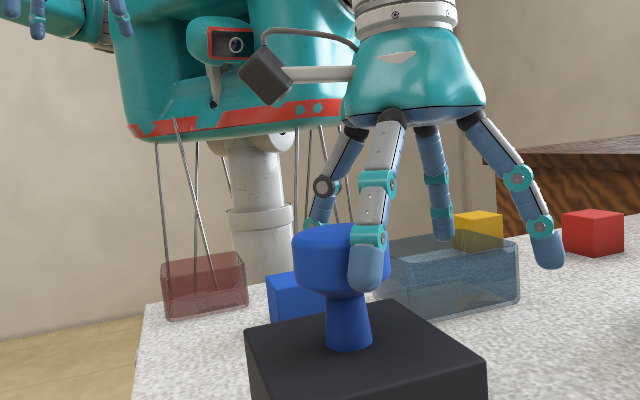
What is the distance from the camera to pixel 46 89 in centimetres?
262.4

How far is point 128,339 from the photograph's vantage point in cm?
252.4

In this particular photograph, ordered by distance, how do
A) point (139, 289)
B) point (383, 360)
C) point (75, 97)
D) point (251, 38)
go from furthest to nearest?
point (139, 289) > point (75, 97) > point (251, 38) > point (383, 360)

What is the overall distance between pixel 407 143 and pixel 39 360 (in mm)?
2511

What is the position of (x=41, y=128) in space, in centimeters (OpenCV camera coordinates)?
(-153.9, -39.5, 263.5)

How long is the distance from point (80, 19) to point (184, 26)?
0.184 metres

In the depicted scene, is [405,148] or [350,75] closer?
[350,75]

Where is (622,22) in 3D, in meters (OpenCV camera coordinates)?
(1.366, -0.802, 2.153)

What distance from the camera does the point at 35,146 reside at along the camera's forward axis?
2634 mm

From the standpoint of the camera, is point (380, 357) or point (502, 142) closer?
point (380, 357)

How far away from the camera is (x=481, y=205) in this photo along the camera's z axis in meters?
3.332

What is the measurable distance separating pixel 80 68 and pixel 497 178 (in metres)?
2.415

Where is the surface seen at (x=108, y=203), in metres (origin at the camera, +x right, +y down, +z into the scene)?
(-1.230, 0.020, 2.774)

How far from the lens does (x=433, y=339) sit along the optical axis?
0.247 meters

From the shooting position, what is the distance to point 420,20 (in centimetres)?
25.6

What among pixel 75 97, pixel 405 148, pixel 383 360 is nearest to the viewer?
pixel 383 360

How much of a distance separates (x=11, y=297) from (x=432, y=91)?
3.072m

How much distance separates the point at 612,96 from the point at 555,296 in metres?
2.194

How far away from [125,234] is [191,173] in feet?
1.722

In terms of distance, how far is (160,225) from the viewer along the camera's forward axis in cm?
287.2

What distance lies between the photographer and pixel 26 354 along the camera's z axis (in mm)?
2459

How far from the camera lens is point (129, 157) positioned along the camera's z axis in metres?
2.784

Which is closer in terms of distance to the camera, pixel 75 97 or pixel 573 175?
pixel 573 175
